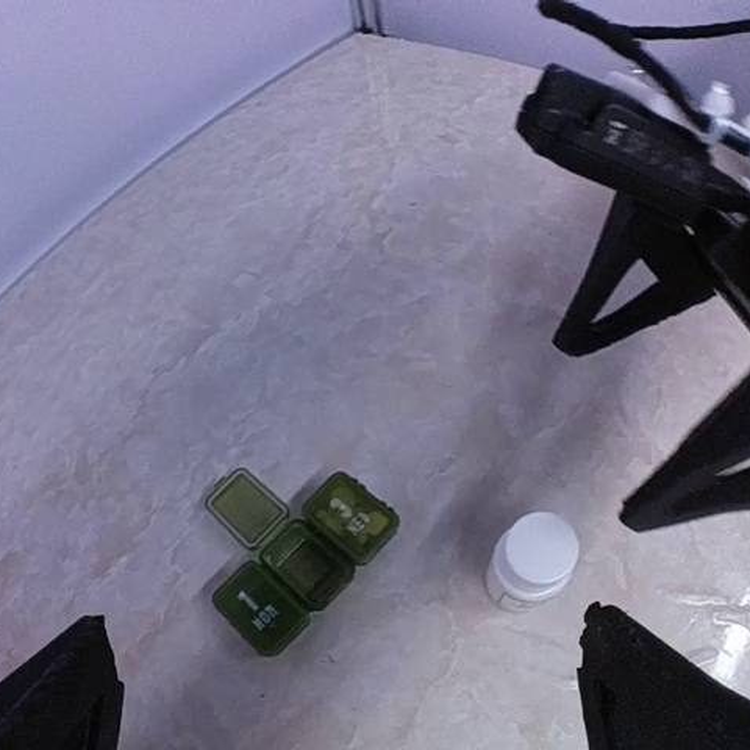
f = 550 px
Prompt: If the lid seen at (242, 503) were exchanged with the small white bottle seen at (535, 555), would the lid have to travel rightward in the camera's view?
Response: yes

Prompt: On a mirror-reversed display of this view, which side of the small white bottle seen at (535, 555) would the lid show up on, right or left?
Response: right

